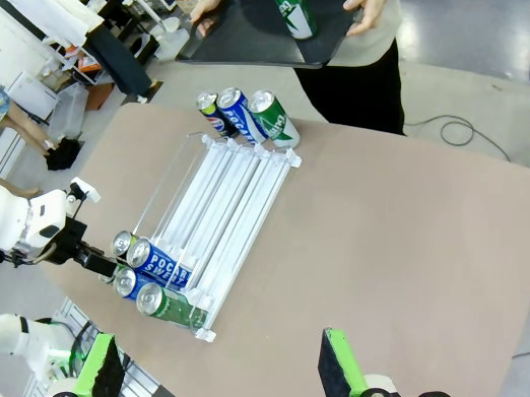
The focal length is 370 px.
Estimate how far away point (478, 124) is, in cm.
135.4
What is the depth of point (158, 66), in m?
2.920
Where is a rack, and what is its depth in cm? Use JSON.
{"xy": [205, 224], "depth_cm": 74.3}
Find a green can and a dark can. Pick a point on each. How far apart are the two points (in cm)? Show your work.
Green can: pixel (164, 305), depth ≈ 55.3 cm
Dark can: pixel (144, 257), depth ≈ 60.3 cm
Difference across the image ≈ 8.0 cm
Depth difference = 60.3 - 55.3 = 5.0 cm
Straight-line distance = √(difference across the image² + depth difference²) = √(8.0² + 5.0²) = 9.4 cm
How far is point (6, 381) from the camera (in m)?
2.495
